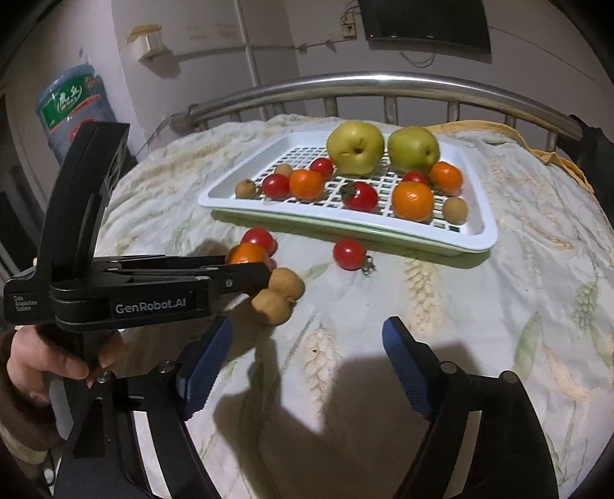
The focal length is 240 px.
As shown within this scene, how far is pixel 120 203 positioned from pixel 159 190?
89 millimetres

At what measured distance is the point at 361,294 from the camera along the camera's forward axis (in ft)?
0.554

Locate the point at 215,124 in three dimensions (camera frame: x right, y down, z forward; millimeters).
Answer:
(-284, -420, 630)

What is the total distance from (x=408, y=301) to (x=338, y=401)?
8.5 centimetres

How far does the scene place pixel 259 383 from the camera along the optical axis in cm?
13.1

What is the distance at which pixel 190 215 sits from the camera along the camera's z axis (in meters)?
0.293

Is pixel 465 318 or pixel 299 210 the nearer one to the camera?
pixel 465 318

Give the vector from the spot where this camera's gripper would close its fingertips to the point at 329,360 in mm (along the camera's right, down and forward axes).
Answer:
(14, 28, 7)

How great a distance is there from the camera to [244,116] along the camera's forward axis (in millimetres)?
578

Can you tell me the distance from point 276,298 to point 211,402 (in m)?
0.085

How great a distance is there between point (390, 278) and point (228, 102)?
2.054 feet

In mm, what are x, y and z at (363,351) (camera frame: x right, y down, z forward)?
(37, 60, 137)

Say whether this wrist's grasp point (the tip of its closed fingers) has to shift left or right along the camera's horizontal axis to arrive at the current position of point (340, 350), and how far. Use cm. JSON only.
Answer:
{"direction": "right", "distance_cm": 2.1}

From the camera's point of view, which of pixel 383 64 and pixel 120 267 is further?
pixel 383 64

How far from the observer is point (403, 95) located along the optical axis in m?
0.377

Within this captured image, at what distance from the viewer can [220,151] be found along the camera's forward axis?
1.490 feet

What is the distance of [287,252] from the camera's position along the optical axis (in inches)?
8.28

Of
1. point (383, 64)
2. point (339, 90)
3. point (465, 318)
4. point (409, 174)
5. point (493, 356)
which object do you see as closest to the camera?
point (493, 356)

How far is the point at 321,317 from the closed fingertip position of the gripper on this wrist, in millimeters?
33

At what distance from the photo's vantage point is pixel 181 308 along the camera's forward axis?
9.4 centimetres

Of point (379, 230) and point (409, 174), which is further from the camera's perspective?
point (409, 174)

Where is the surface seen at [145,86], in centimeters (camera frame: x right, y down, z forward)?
(-51.0, -54.7, 47.4)

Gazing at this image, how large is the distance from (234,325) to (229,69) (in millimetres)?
1095

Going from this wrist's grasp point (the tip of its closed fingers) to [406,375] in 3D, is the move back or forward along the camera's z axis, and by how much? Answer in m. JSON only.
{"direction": "back", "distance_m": 0.051}

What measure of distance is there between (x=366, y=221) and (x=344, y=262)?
3.6 cm

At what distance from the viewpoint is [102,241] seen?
0.301 meters

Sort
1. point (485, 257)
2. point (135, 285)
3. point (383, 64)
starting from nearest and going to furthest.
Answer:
point (135, 285) → point (485, 257) → point (383, 64)
